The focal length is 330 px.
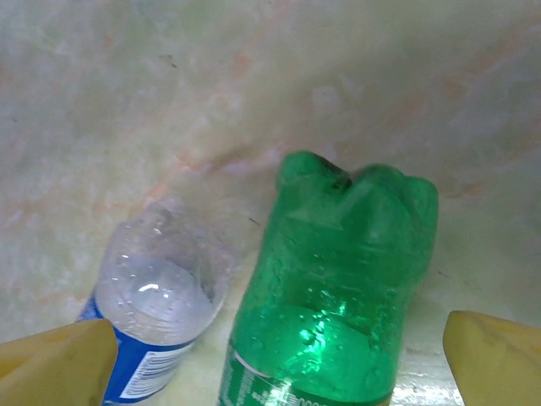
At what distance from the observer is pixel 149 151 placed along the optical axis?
0.210 metres

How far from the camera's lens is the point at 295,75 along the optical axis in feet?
0.539

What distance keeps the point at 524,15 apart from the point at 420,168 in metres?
0.066

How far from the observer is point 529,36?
0.120 metres

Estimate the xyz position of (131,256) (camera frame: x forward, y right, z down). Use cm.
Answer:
(14.4, -6.2, 2.3)

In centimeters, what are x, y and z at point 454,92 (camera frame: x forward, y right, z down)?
(13.1, 7.3, -4.5)

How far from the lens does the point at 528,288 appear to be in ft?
0.384

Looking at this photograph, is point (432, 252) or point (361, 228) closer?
point (361, 228)

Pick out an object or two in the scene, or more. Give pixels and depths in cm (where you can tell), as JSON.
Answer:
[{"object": "green plastic bottle", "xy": [334, 296], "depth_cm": 9.5}, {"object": "clear blue-labelled bottle", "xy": [156, 314]}]

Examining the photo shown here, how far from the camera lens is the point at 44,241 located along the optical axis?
26.2 cm

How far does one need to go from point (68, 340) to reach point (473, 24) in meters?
0.172

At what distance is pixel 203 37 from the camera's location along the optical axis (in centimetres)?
19.3

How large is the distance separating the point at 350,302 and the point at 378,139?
0.258 feet

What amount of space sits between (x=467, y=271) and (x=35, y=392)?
13.8 cm

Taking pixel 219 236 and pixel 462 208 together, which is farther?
pixel 219 236

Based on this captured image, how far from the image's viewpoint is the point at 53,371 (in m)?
0.070

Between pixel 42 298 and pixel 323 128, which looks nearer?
pixel 323 128

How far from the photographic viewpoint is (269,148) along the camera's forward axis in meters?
0.169
